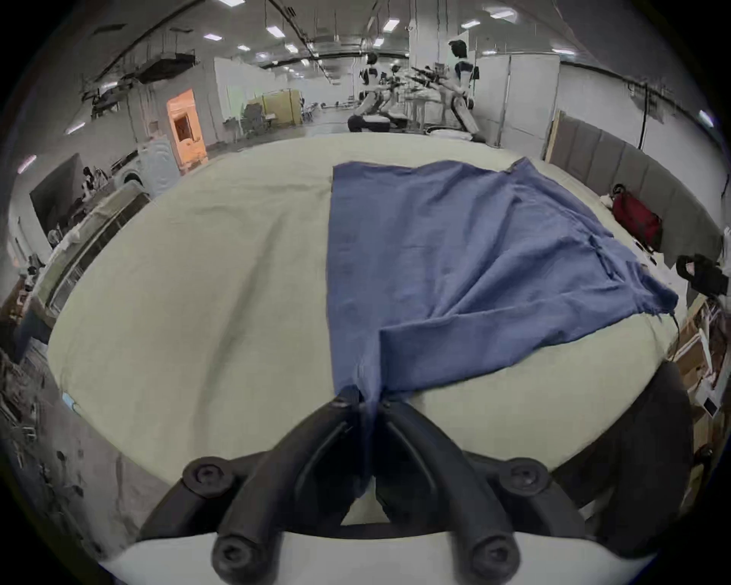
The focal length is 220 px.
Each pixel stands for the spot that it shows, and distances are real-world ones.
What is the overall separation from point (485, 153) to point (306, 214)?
0.749 metres

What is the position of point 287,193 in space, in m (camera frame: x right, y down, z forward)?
(-0.125, -0.158, 0.308)

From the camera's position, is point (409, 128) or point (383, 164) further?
point (409, 128)

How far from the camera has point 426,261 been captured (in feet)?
0.658

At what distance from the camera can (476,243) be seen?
0.706ft

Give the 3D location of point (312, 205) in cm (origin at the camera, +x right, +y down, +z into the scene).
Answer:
(-7.3, -11.9, 27.3)

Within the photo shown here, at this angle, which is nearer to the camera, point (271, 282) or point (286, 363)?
point (286, 363)

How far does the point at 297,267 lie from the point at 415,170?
0.995 feet

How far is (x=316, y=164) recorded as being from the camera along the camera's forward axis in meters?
0.424

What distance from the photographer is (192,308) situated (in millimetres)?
161

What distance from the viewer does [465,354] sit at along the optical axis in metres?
0.128

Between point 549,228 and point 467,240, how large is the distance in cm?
18.0

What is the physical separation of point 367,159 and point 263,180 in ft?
0.763

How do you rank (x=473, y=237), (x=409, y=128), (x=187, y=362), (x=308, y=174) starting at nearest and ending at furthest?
(x=187, y=362), (x=473, y=237), (x=308, y=174), (x=409, y=128)

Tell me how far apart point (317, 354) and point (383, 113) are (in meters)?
4.971

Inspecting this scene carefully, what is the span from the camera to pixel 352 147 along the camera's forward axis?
54.9 cm

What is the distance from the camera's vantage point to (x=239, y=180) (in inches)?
15.94

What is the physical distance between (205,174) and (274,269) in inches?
28.24

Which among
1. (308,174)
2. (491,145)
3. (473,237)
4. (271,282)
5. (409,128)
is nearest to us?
(271,282)

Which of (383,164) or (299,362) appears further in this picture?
(383,164)

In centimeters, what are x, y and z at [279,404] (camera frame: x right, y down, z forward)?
(-5.4, 6.9, 11.7)

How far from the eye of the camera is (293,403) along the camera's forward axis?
0.118 meters

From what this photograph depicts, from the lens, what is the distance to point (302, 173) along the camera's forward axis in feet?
1.250
